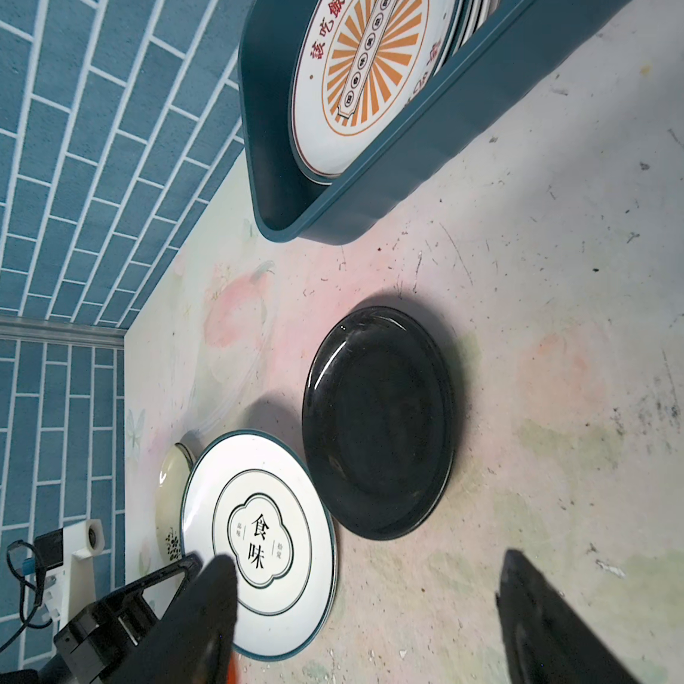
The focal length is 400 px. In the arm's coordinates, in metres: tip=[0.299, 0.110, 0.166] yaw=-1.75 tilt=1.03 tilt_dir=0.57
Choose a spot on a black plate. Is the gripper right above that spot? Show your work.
Black plate: at (379, 420)
Spot straight below the gripper: (594, 498)
Error right in the picture ≈ -0.137 m
Error up in the picture ≈ 0.038 m
Picture right, in the arm's axes = (cos(yaw), sin(yaw)) = (cos(-1.75), sin(-1.75)) = (-0.178, -0.984)
Picture up, in the arm's axes = (-sin(yaw), cos(yaw)) = (0.984, -0.178)
Move = error right * picture right + error up * picture up = -0.137 * (-0.178, -0.984) + 0.038 * (0.984, -0.178) = (0.062, 0.128) m
New position = tip + move = (0.299, 0.110) + (0.062, 0.128) = (0.361, 0.238) m
Length of the move = sqrt(0.062^2 + 0.128^2) = 0.142 m
Lined up (within 0.02 m)? 0.142 >= 0.02, so no
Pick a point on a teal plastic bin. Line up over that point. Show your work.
Teal plastic bin: at (397, 184)
Spot straight below the gripper: (594, 498)
Error right in the picture ≈ -0.089 m
Error up in the picture ≈ 0.185 m
Picture right, in the arm's axes = (cos(yaw), sin(yaw)) = (cos(-1.75), sin(-1.75)) = (-0.178, -0.984)
Picture up, in the arm's axes = (-sin(yaw), cos(yaw)) = (0.984, -0.178)
Move = error right * picture right + error up * picture up = -0.089 * (-0.178, -0.984) + 0.185 * (0.984, -0.178) = (0.198, 0.055) m
New position = tip + move = (0.299, 0.110) + (0.198, 0.055) = (0.497, 0.165) m
Length of the move = sqrt(0.198^2 + 0.055^2) = 0.205 m
Lined up to begin with (within 0.02 m)? 0.205 >= 0.02, so no
